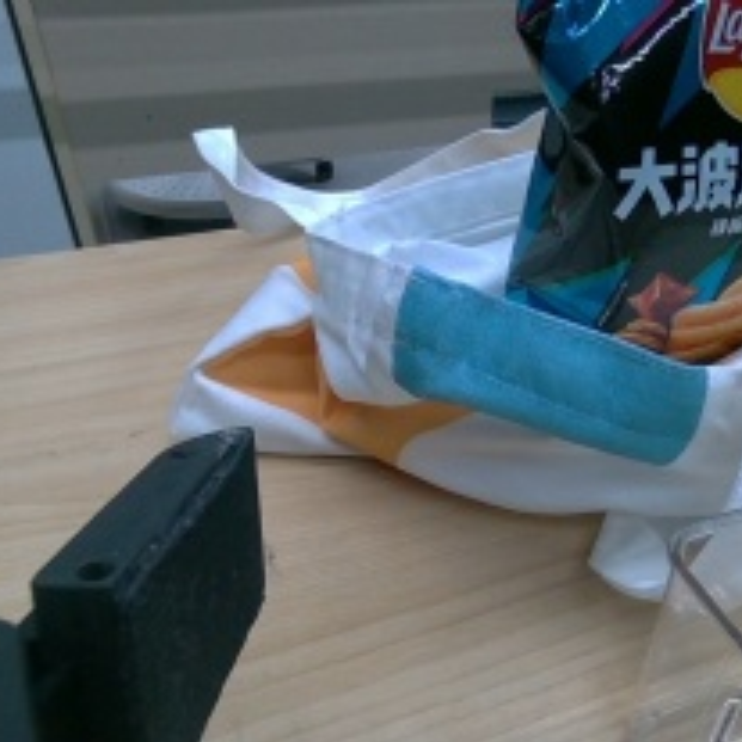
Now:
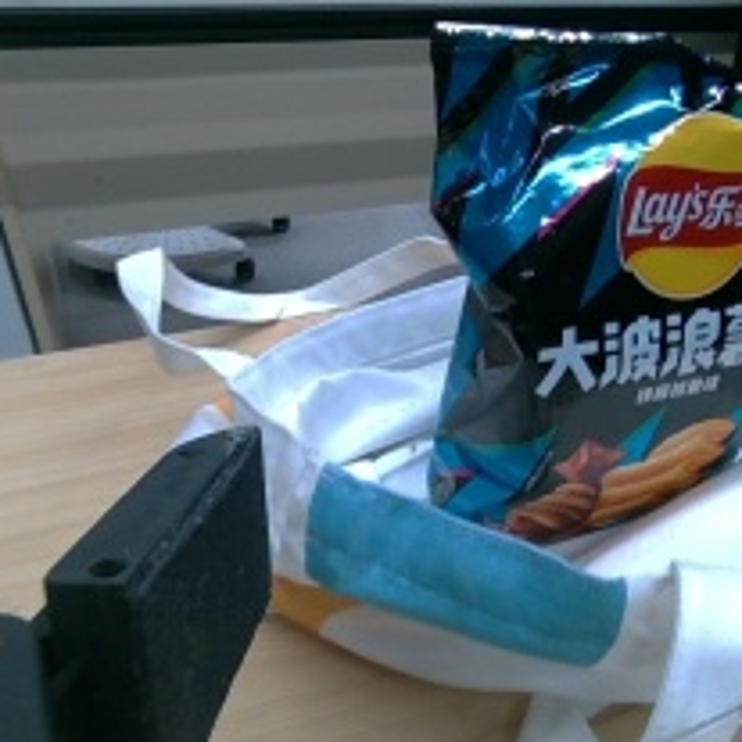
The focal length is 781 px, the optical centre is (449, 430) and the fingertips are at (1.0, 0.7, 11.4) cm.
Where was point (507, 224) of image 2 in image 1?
[593, 33]
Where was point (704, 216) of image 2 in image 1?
out of view
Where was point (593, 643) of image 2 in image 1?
[672, 436]
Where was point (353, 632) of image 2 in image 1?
[430, 459]
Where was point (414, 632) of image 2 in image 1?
[491, 450]
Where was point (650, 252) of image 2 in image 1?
[731, 72]
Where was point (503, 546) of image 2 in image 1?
[587, 339]
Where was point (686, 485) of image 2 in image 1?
out of view
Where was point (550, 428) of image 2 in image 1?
[625, 256]
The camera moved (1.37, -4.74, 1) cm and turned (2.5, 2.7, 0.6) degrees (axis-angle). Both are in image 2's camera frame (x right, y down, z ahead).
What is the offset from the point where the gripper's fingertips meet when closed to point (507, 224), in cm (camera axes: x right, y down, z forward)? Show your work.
In image 1: (593, 33)
Lens distortion: small
Corrected for the turn = (593, 33) rotated by (-2.5, -2.7, -0.6) degrees = (549, 76)
Disparity in y = 76 − 224 = -148 px
Pixels from centre = 76 − 430 = -354 px
Depth = (focal length × move down − pixels from centre × move ahead) ÷ disparity = (781 × (-4.74) − (-354) × 1) ÷ (-148) = (-3701.94 − (-354)) ÷ (-148) = -3347.94 ÷ (-148) = 22.6 cm
Right of the camera = (x − centre x) × depth ÷ focal length = (507 − 449) × 22.6 ÷ 781 = 1.7 cm
Down from the camera = (y − centre y) × depth ÷ focal length = (224 − 430) × 22.6 ÷ 781 = -6.0 cm
Offset = (right, down, depth) − fingertips = (1.7, -6.0, 22.6) − (1.0, 0.7, 11.4) = (0.7, -6.7, 11.2) cm
Would closing now pinch that exact spot? no
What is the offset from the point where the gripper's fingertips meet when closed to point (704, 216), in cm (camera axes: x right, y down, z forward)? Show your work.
In image 1: out of view, so can't triangulate
Depth ≈ 24.6 cm
Right of the camera = (x − centre x) × depth ÷ focal length = (704 − 449) × 24.6 ÷ 781 = 8.0 cm
Down from the camera = (y − centre y) × depth ÷ focal length = (216 − 430) × 24.6 ÷ 781 = -6.7 cm
Offset = (right, down, depth) − fingertips = (8.0, -6.7, 24.6) − (1.0, 0.7, 11.4) = (7.0, -7.4, 13.2) cm
Would closing now pinch that exact spot? no
